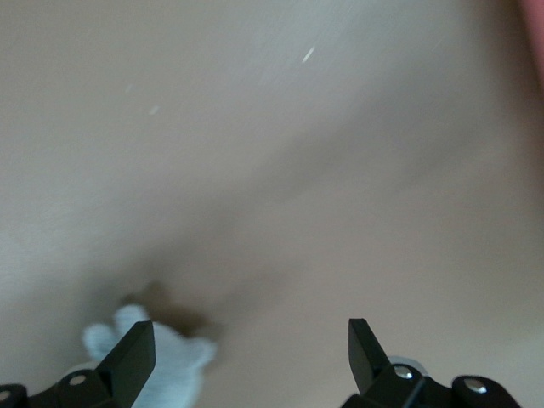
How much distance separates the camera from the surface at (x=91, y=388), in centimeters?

9.8 centimeters

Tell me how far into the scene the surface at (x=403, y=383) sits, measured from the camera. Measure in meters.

0.098 meters

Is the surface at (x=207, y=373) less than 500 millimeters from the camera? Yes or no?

Yes

